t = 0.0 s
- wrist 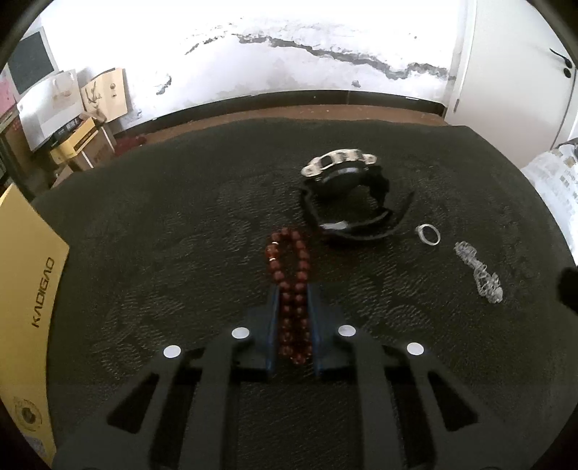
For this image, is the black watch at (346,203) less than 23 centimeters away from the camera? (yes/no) yes
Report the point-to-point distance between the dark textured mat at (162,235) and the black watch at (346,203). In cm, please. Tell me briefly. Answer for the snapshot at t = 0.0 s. Somewhere around 15 centimeters.
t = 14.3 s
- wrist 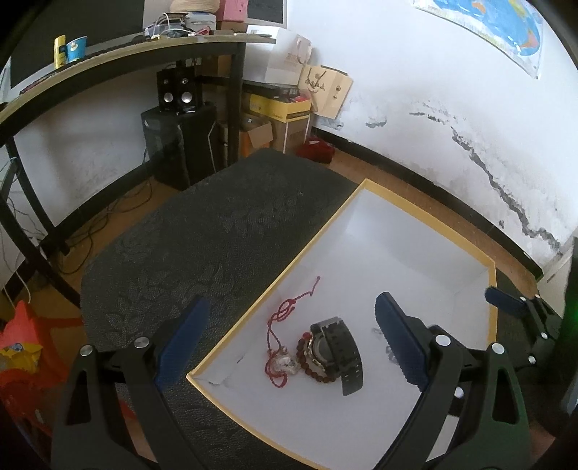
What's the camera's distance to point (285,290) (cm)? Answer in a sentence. It's roughly 22 centimeters from the lens.
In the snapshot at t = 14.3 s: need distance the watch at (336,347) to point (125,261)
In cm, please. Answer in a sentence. The distance is about 31 centimeters.
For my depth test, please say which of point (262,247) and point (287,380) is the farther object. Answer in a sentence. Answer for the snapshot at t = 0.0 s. The more distant is point (262,247).
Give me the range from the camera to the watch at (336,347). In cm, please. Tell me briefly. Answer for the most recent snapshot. About 18 centimeters.
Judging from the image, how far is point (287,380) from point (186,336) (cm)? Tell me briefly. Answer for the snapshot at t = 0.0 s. Around 7 centimeters.
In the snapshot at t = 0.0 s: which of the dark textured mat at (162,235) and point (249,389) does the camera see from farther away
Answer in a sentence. The dark textured mat at (162,235), it's more distant.
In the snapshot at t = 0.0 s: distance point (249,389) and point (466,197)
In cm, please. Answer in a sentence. That's roughly 25 centimeters.
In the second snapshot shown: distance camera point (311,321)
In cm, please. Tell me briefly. Maybe 25 centimeters.
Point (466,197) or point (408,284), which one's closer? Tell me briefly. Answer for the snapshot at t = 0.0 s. Looks like point (408,284).
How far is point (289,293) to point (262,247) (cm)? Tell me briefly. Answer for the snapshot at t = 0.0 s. Around 4 centimeters.
